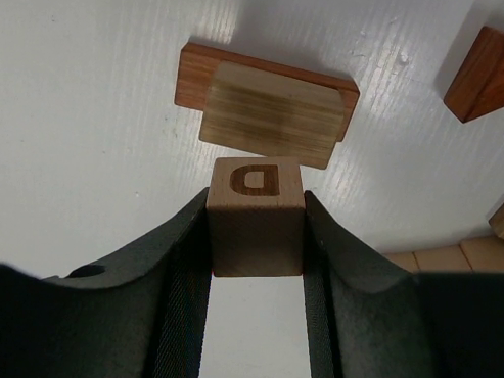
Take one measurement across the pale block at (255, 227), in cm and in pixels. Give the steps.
True size ≈ 4.0 cm
Edges: (255, 158), (255, 276)
Apparent size = 276 - 158 = 118 px
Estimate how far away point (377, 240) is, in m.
0.26
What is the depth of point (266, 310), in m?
0.30
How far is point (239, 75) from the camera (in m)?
0.18
